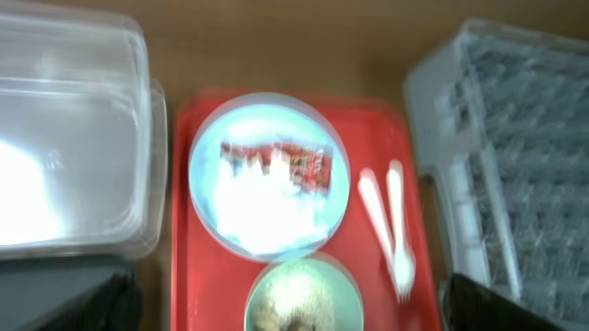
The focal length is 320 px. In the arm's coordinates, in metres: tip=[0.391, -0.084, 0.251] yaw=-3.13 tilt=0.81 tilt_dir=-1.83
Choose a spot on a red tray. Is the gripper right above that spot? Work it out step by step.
Red tray: pixel (215, 276)
Going straight down, the gripper lands at: (225, 283)
Offset right in the picture ≈ -0.010 m
Offset up in the picture ≈ 0.006 m
Picture right, in the arm's axes = (cos(yaw), sin(yaw)) = (cos(-3.13), sin(-3.13)) = (-1.000, -0.012)
Picture up, in the arm's axes = (-sin(yaw), cos(yaw)) = (0.012, -1.000)
Move = offset right · picture right + offset up · picture up = -0.010 · (-1.000, -0.012) + 0.006 · (0.012, -1.000) = (0.010, -0.006) m
Target = tip + move = (0.391, -0.084) + (0.010, -0.006) = (0.401, -0.090) m
Length of the move = √(0.010² + (-0.006)²) = 0.012 m
Lined up (within 0.02 m)? 0.012 < 0.02, so yes
